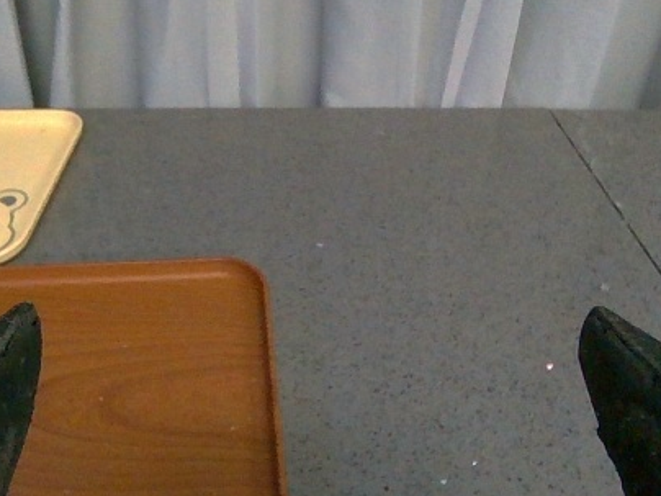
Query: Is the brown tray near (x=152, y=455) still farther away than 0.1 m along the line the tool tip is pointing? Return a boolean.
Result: true
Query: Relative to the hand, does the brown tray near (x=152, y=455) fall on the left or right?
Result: left
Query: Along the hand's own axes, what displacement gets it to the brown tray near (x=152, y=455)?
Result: left by 0.064 m / down by 0.234 m / forward by 0.151 m
